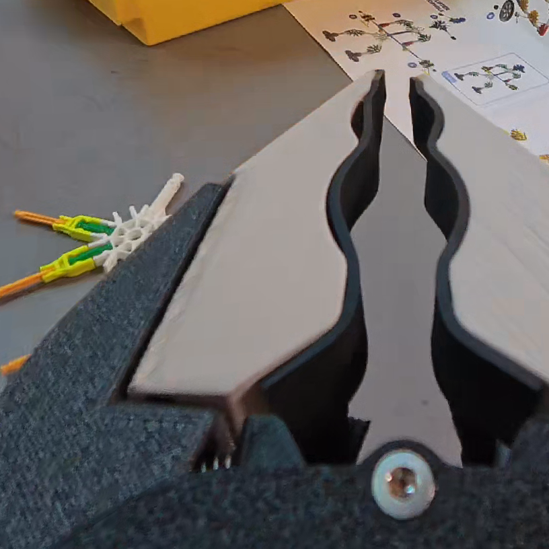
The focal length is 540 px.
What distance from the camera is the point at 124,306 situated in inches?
3.32

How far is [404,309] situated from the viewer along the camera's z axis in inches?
9.97

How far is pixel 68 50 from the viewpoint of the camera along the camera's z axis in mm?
374

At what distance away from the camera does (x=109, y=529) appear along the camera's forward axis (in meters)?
0.06

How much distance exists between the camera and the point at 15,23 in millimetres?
394

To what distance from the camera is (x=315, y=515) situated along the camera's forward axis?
0.06m

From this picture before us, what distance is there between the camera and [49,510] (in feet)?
0.22
